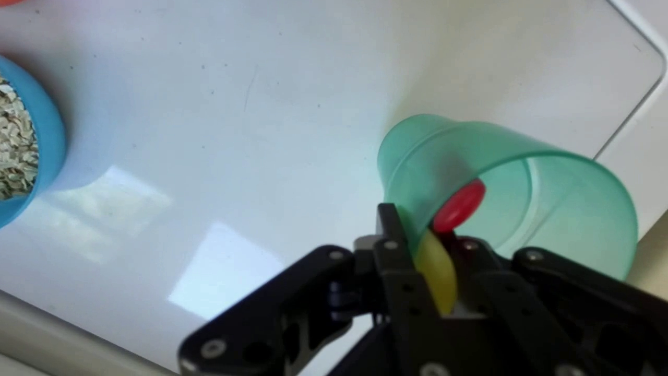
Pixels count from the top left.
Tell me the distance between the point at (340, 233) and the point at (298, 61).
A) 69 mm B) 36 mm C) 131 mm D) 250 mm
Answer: C) 131 mm
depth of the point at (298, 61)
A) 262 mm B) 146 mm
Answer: A) 262 mm
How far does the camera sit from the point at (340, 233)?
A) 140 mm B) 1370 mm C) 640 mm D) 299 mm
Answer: D) 299 mm
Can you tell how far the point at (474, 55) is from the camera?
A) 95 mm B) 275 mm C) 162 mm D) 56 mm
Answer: B) 275 mm
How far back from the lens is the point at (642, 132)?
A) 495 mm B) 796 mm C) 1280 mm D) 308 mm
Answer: D) 308 mm
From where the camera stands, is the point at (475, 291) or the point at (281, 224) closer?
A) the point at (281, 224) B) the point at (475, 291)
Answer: B) the point at (475, 291)
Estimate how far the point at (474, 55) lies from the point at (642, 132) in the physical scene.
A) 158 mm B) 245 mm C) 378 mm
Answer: A) 158 mm
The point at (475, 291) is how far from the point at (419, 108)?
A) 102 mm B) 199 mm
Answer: B) 199 mm
